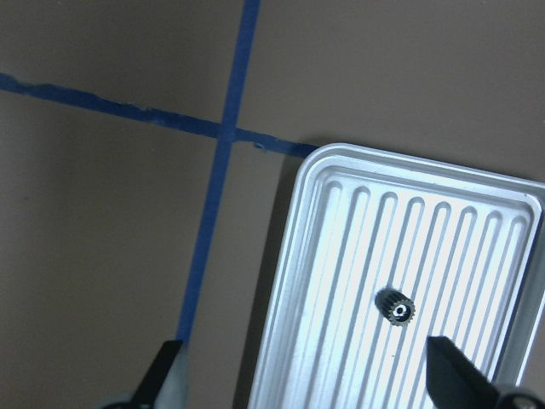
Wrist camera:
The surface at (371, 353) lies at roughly 11.3 in from the camera.
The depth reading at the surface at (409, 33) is 10.1 in.
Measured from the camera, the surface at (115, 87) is 9.7 in away.
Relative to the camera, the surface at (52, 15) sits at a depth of 9.3 in.
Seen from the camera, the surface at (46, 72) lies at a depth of 9.5 in.
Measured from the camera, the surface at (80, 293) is 10.4 in away.
